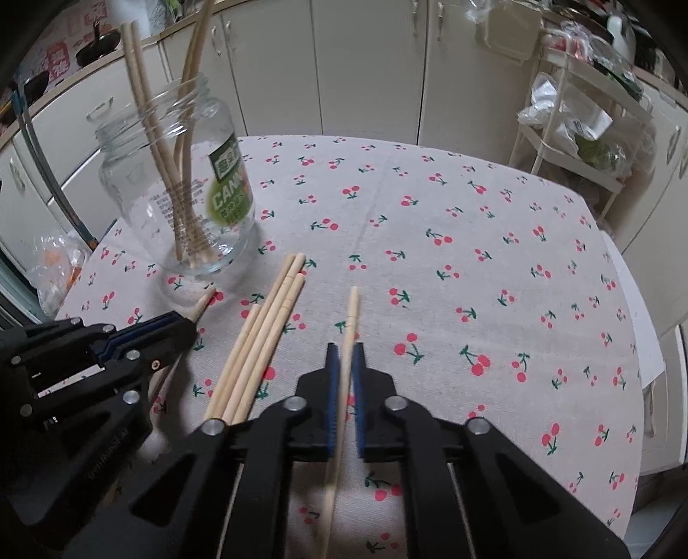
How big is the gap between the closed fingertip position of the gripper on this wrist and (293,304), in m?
0.04

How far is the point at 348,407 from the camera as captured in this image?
0.12 metres

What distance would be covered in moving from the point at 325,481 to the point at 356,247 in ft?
0.45

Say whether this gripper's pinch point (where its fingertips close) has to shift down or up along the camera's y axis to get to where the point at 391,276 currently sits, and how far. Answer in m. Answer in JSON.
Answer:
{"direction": "up", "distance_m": 0.044}

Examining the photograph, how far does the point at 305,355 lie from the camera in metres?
0.13

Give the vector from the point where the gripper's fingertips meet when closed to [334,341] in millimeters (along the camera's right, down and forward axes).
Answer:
(-7, -9, 6)

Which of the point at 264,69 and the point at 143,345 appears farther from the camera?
the point at 264,69

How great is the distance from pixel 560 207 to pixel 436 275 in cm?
17.1

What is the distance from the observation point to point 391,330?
13.7 centimetres

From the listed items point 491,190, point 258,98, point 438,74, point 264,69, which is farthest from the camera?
point 258,98

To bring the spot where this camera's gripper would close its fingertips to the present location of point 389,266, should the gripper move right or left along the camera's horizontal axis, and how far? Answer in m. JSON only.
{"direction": "right", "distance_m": 0.025}

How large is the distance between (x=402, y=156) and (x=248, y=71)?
3.232 feet

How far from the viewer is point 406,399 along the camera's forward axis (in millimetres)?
80

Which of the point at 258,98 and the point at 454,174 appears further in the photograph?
the point at 258,98

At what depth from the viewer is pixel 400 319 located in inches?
5.51

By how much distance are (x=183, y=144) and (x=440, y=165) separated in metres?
0.21

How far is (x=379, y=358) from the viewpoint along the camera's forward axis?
0.13m

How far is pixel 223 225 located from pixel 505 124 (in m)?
0.95

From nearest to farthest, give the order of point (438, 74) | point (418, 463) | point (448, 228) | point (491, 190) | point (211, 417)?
1. point (418, 463)
2. point (211, 417)
3. point (448, 228)
4. point (491, 190)
5. point (438, 74)

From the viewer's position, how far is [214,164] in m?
0.11

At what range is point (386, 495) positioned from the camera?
0.09 meters

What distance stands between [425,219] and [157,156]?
171 millimetres

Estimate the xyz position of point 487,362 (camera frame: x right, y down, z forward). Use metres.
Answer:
(0.075, 0.039, 0.122)

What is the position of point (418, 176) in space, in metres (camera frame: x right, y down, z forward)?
(0.062, -0.097, 0.209)

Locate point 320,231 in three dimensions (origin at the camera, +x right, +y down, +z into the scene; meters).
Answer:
(-0.018, -0.039, 0.178)

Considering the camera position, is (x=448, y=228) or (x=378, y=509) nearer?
(x=378, y=509)

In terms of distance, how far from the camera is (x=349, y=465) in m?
0.10
